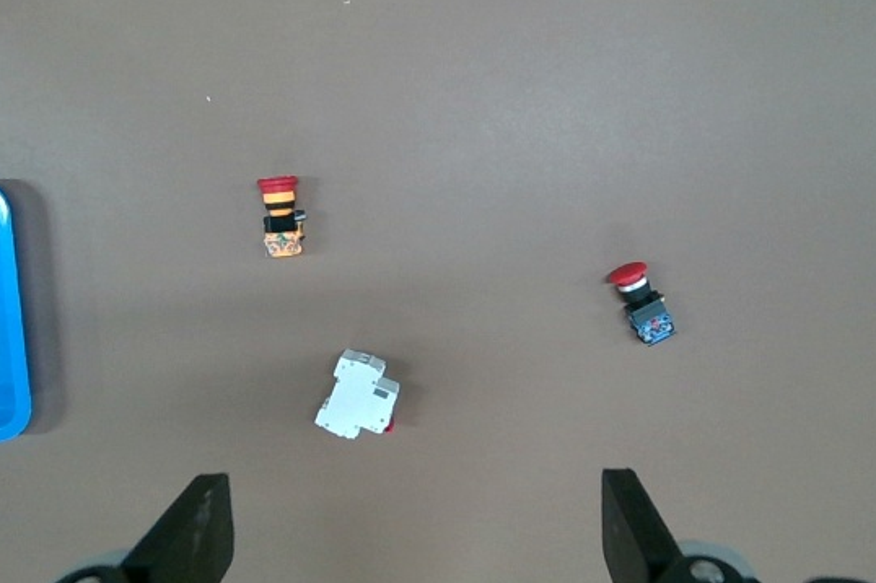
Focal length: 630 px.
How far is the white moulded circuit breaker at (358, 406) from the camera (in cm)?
61.5
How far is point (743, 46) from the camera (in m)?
0.62
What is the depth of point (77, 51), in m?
0.62
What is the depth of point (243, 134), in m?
0.63
